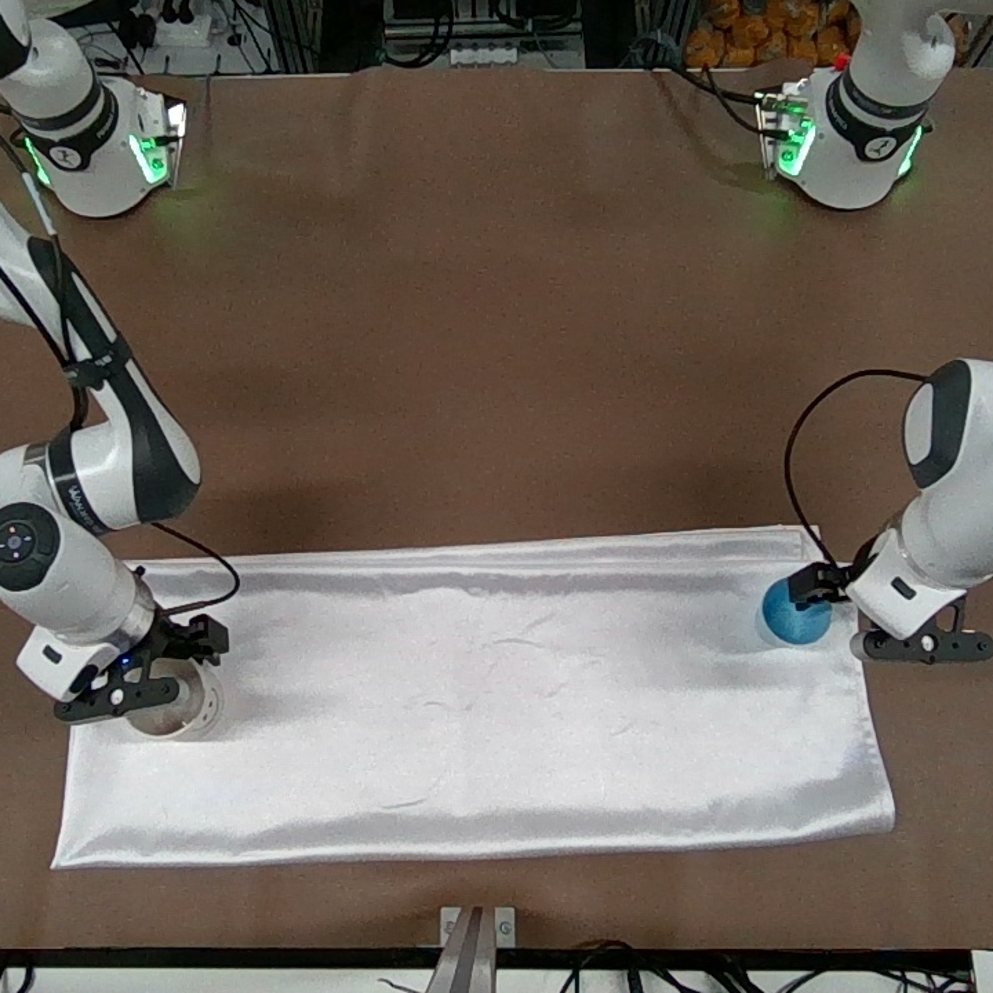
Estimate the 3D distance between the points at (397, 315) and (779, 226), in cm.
53.8
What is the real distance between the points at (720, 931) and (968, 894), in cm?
26.6
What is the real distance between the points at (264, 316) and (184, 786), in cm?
60.2
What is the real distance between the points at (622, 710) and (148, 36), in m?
2.054
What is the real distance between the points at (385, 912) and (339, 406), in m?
0.599
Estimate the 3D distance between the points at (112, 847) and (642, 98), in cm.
120.0
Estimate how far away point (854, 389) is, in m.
1.157
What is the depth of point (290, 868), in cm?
97.6
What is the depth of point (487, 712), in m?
1.026
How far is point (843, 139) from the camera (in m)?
1.174
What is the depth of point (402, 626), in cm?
106.4
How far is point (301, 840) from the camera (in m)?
0.976
